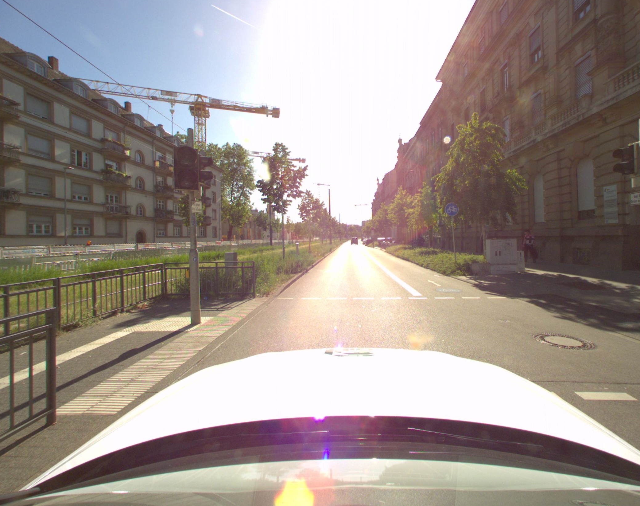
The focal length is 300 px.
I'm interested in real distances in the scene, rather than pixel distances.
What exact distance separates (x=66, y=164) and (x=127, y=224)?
28.2 feet

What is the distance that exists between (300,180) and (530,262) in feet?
41.2

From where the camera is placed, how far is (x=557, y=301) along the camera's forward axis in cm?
664

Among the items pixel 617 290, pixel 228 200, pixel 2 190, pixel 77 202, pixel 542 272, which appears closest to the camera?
pixel 617 290

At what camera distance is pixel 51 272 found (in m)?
13.4

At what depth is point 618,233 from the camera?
34.3ft

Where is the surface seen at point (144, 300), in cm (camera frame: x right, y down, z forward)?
(-417, 111, 764)

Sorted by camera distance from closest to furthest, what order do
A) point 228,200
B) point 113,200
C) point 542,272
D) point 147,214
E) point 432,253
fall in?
point 542,272, point 432,253, point 113,200, point 147,214, point 228,200

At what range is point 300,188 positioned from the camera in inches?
593

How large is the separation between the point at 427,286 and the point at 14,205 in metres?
29.4

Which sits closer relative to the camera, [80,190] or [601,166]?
[601,166]

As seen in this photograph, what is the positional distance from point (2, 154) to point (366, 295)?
97.0 feet

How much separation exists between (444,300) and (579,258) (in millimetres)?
10698

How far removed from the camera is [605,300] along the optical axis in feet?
21.2

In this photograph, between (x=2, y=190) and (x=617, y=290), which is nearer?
(x=617, y=290)

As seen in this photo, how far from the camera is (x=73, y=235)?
95.2ft

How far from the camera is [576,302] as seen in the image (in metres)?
6.37

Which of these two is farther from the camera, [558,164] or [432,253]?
[432,253]

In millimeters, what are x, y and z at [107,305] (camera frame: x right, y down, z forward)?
(-5402, 1307, 8253)

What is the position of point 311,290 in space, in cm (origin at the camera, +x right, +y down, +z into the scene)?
(-21, 112, 916)

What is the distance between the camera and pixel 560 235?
13687mm

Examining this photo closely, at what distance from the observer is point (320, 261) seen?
20.2 meters

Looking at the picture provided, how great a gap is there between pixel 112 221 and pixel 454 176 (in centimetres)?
3436
